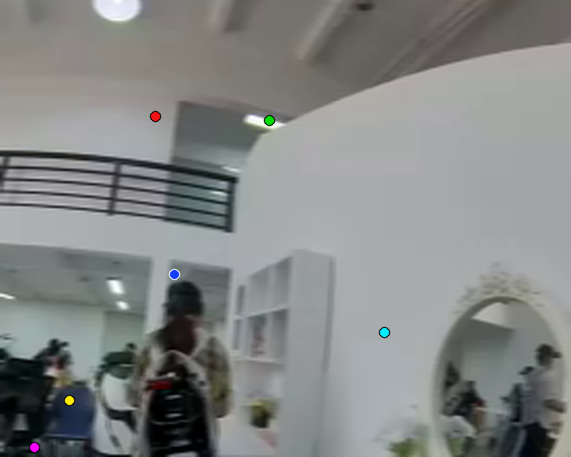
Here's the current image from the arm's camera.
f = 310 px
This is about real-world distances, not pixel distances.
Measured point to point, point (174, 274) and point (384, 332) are 3.00 m apart.
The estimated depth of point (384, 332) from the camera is 1.30 m.
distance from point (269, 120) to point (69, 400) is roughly 4.58 m
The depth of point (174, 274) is 3.70 m.
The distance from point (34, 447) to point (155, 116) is 4.45 m.
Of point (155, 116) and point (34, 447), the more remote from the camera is point (155, 116).
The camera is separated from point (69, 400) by 2.02 m.
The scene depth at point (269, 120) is 4.95 m.
